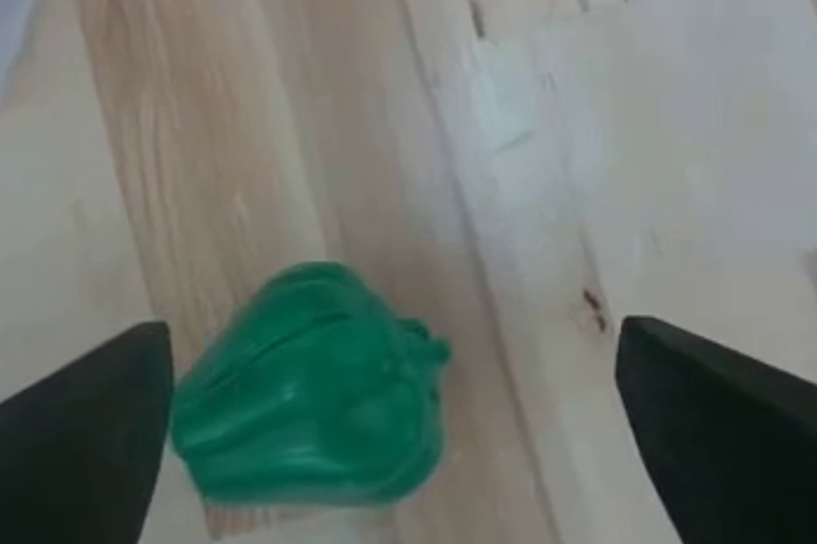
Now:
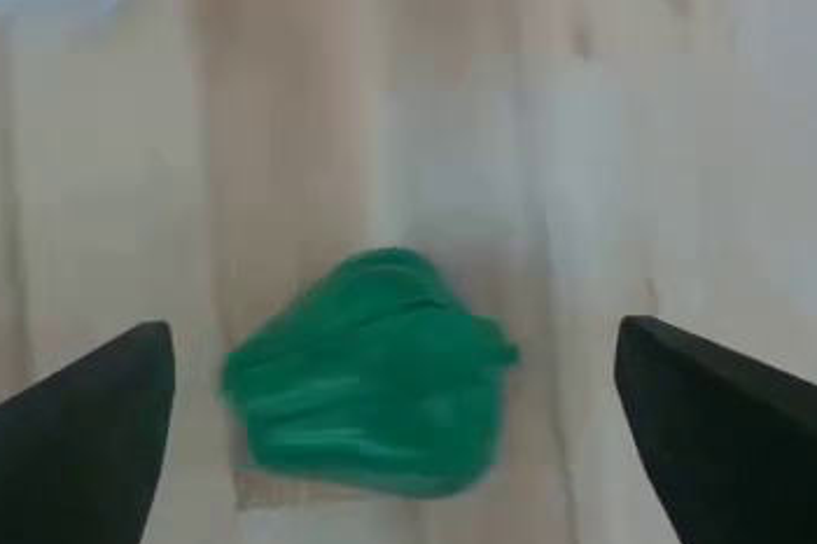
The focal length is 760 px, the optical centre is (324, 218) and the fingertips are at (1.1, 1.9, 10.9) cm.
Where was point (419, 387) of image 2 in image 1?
[347, 397]
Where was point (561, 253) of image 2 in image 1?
[491, 237]
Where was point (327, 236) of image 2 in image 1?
[252, 262]
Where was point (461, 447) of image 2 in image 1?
[398, 449]
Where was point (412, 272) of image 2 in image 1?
[328, 284]
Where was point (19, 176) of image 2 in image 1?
out of view
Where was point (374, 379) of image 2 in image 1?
[299, 397]
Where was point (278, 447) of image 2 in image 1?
[220, 477]
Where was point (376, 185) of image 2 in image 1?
[294, 202]
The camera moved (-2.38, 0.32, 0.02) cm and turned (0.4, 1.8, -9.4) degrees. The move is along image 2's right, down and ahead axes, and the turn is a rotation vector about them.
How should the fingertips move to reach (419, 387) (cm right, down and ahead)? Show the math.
In image 1: (347, 397)
Lens distortion: small
Without the rotation = (347, 397) rotated by (-0.4, -1.8, 9.4) degrees = (293, 402)
Parallax in x = 293 − 419 = -126 px
Pixels from centre = 293 − 324 = -31 px
Depth = (focal length × move right − pixels from centre × move ahead) ÷ parallax = (760 × (-2.38) − (-31) × 0.02) ÷ (-126) = (-1808.8 − (-0.62)) ÷ (-126) = -1808.18 ÷ (-126) = 14.4 cm
Right of the camera = (x − centre x) × depth ÷ focal length = (419 − 324) × 14.4 ÷ 760 = 1.8 cm
Down from the camera = (y − centre y) × depth ÷ focal length = (387 − 218) × 14.4 ÷ 760 = 3.2 cm
From the fingertips = (right, down, depth) − fingertips = (1.8, 3.2, 14.4) − (1.1, 1.9, 10.9) = (0.7, 1.3, 3.5) cm
Between the fingers? no
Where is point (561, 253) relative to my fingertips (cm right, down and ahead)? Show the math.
In image 1: (491, 237)
Lens distortion: small
Without the rotation = (491, 237) rotated by (-0.4, -1.8, 9.4) degrees = (461, 267)
Parallax in x = 461 − 561 = -100 px
Pixels from centre = 461 − 324 = 137 px
Depth = (focal length × move right − pixels from centre × move ahead) ÷ parallax = (760 × (-2.38) − 137 × 0.02) ÷ (-100) = (-1808.8 − 2.74) ÷ (-100) = -1811.54 ÷ (-100) = 18.1 cm
Right of the camera = (x − centre x) × depth ÷ focal length = (561 − 324) × 18.1 ÷ 760 = 5.6 cm
Down from the camera = (y − centre y) × depth ÷ focal length = (253 − 218) × 18.1 ÷ 760 = 0.8 cm
From the fingertips = (right, down, depth) − fingertips = (5.6, 0.8, 18.1) − (1.1, 1.9, 10.9) = (4.5, -1.1, 7.2) cm
Between the fingers? no
